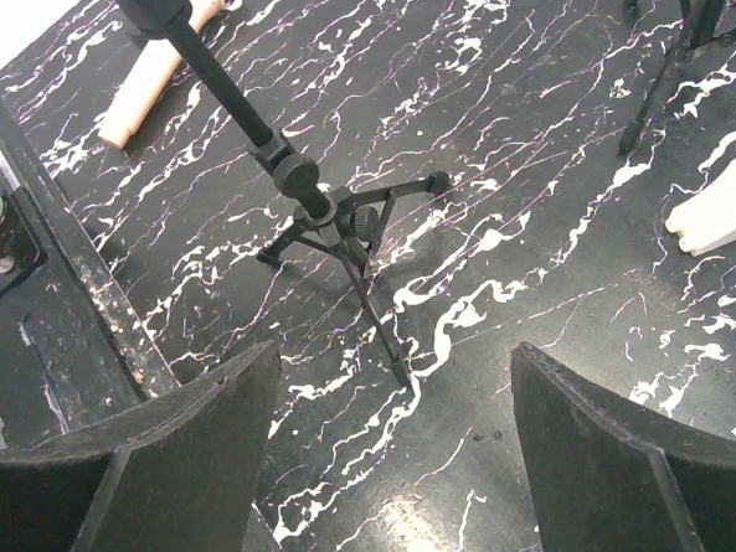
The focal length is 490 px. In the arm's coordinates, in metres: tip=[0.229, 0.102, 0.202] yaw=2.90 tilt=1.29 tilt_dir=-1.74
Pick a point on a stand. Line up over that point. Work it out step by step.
Stand: at (696, 40)
Spot straight below the gripper: (472, 434)
Gap right in the image ~ 0.182 m
Gap up in the image ~ 0.259 m
Image right, in the arm's axes = (cos(yaw), sin(yaw)) = (cos(2.90), sin(2.90)) = (-0.971, 0.239)
Image up, in the arm's axes = (-sin(yaw), cos(yaw)) = (-0.239, -0.971)
Move = gap right * image right + gap up * image up = 0.182 * (-0.971, 0.239) + 0.259 * (-0.239, -0.971) = (-0.239, -0.208) m
New position = tip + move = (0.229, 0.102) + (-0.239, -0.208) = (-0.010, -0.106) m
Distance to move = sqrt((-0.239)**2 + (-0.208)**2) = 0.317 m
Lined up already (within 0.02 m)? 0.317 >= 0.02, so no
